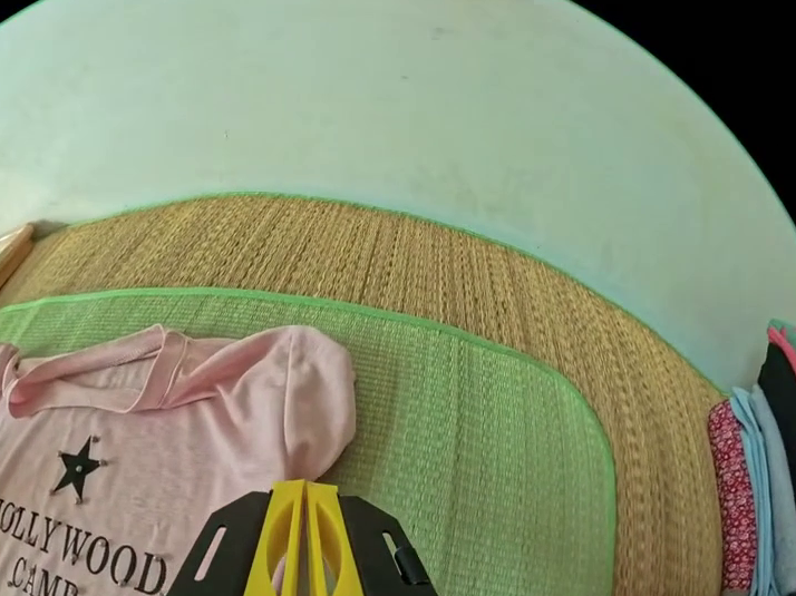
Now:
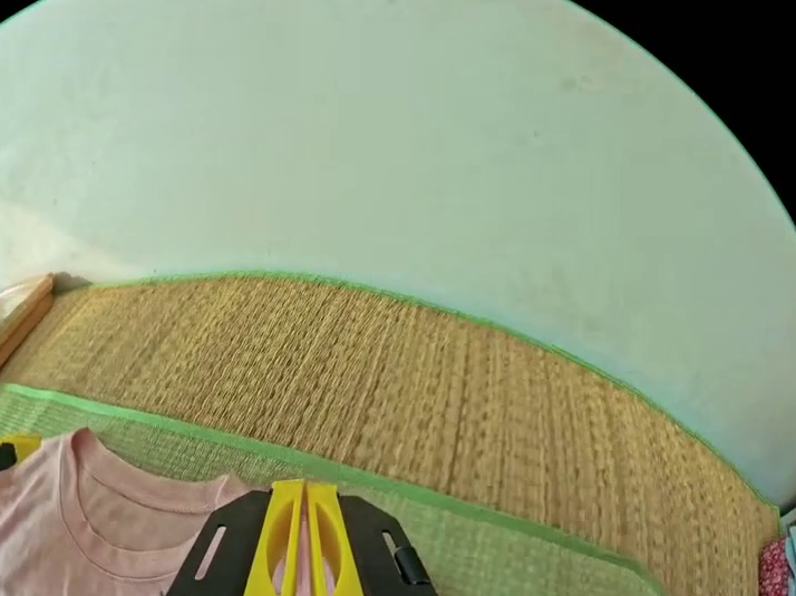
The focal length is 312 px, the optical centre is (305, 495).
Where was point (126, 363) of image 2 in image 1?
[108, 265]
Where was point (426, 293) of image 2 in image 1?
[348, 194]
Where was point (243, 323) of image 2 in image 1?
[201, 226]
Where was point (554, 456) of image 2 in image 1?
[453, 288]
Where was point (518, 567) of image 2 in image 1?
[421, 347]
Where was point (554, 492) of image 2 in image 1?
[452, 307]
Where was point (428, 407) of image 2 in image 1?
[343, 259]
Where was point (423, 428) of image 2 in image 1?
[338, 270]
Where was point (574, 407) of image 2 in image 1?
[475, 262]
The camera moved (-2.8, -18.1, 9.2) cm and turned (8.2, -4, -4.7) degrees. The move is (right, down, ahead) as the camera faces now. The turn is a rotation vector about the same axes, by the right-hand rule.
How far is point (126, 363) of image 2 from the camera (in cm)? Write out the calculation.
Same point in image 1: (108, 265)
Lens distortion: too large to triangulate
Estimated depth ≈ 39.3 cm
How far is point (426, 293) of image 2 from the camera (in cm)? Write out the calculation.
Same point in image 1: (348, 194)
Lens distortion: too large to triangulate
Estimated depth ≈ 38.9 cm
